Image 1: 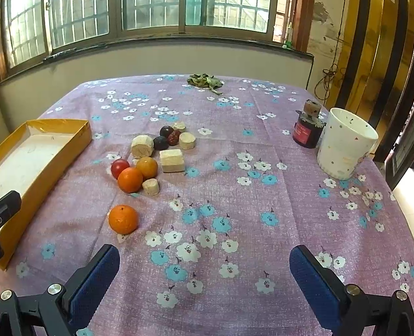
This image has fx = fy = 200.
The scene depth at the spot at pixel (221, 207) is 10 inches.
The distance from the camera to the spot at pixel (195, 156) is 13 inches.
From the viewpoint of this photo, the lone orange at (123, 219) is 8 inches away.
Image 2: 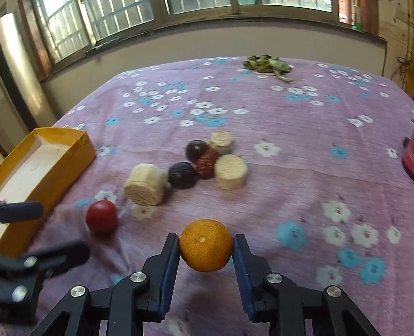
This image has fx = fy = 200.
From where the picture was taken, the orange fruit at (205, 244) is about 4 inches away.
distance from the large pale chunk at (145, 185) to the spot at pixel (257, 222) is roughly 4 inches
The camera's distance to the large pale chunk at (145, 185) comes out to 6 inches.
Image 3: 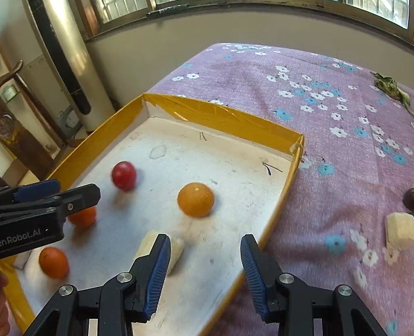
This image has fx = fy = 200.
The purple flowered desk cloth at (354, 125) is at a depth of 10 inches.
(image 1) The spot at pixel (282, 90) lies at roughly 25 inches from the camera.
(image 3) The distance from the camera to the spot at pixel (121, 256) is 7 inches.
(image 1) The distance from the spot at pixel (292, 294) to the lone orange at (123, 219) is 8 inches.
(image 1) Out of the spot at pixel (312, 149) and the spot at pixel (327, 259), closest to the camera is the spot at pixel (327, 259).
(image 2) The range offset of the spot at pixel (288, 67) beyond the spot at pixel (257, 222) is 10 inches.
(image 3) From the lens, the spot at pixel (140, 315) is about 2 inches away.
